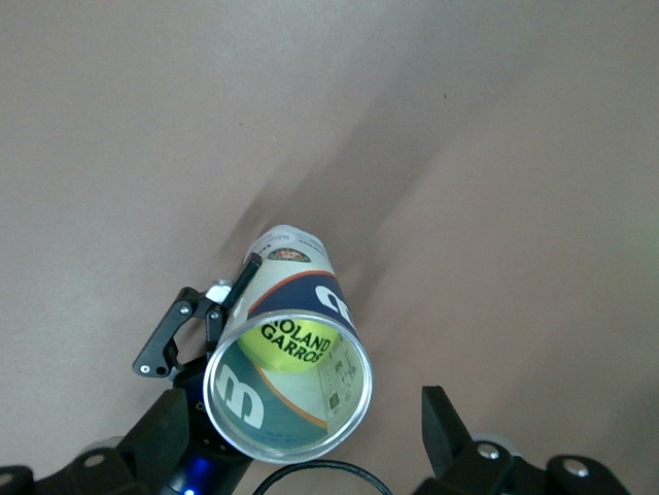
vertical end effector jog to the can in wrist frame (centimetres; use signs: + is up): -3
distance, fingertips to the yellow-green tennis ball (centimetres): 7
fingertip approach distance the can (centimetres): 6
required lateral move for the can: left
